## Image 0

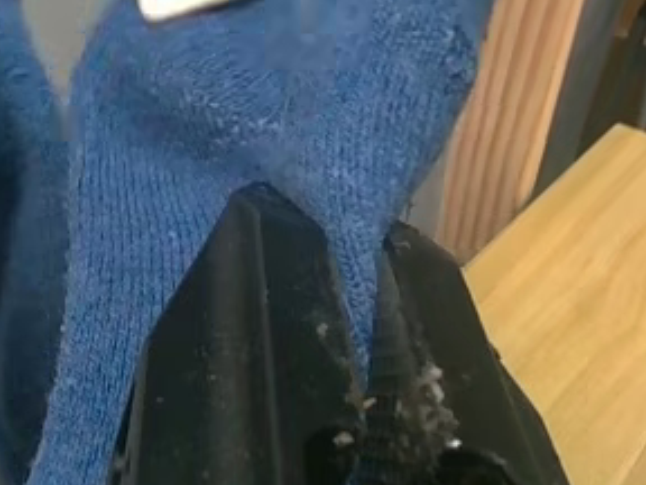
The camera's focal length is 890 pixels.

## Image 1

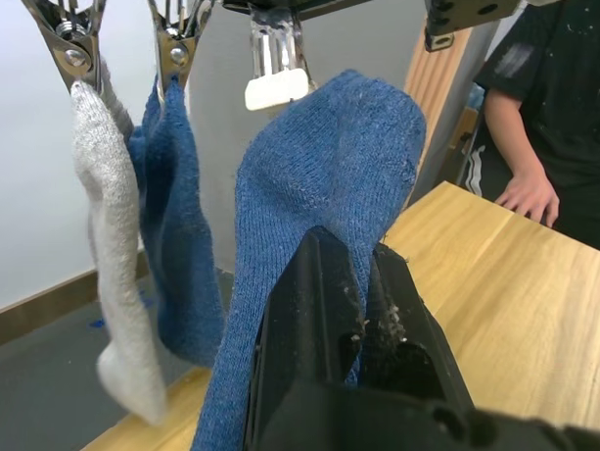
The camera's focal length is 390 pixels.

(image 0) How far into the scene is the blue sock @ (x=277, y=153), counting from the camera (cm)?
10 cm.

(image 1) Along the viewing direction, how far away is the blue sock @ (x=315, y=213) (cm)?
10 cm.

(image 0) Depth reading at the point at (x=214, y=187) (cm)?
10 cm.

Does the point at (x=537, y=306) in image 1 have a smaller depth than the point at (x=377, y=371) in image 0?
No.

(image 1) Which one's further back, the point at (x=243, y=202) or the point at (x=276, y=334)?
The point at (x=243, y=202).

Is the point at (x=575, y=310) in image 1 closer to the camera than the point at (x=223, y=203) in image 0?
No.

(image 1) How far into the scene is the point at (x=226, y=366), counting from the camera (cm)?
9 cm.

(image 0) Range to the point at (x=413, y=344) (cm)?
7 cm.

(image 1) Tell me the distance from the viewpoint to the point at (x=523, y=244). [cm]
37 cm.

